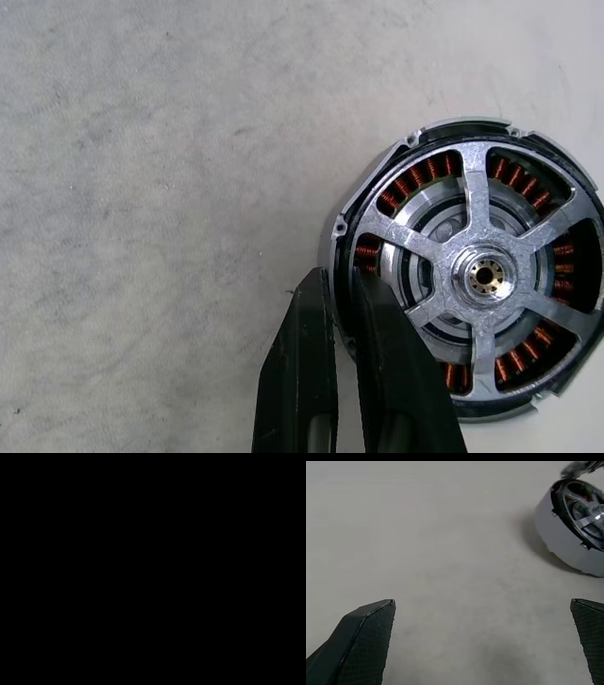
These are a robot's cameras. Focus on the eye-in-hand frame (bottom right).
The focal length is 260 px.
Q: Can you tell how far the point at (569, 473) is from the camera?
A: The camera is 21.7 cm from the point at (569, 473).
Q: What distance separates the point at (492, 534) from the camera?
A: The camera is 23.2 cm from the point at (492, 534).
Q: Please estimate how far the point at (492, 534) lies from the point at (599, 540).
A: That's roughly 8.4 cm.
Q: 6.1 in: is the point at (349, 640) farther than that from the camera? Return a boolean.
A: False
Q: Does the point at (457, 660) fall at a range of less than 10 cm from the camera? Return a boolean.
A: False
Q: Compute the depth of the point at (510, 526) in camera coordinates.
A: About 24.7 cm from the camera.
